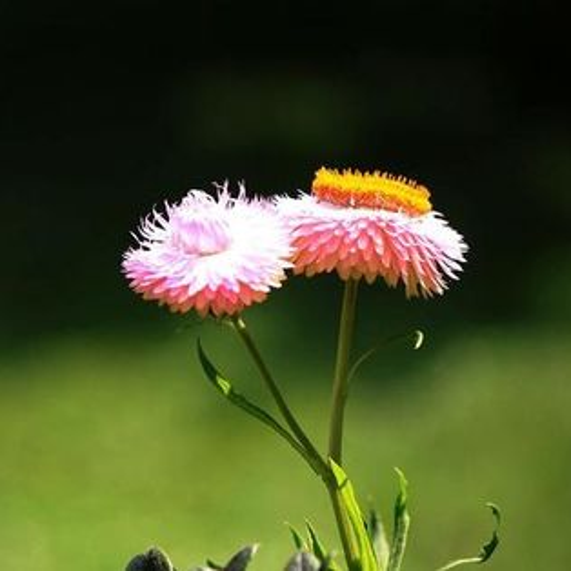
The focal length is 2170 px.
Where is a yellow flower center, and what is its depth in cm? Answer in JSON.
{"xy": [371, 191], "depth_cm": 58.3}
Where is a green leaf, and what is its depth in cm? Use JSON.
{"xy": [250, 406], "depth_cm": 58.2}
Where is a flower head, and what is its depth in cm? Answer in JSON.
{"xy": [373, 231], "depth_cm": 56.9}
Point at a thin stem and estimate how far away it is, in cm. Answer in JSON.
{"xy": [342, 370], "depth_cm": 58.3}
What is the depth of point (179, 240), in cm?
56.5
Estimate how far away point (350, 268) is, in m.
0.571
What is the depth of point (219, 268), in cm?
55.0
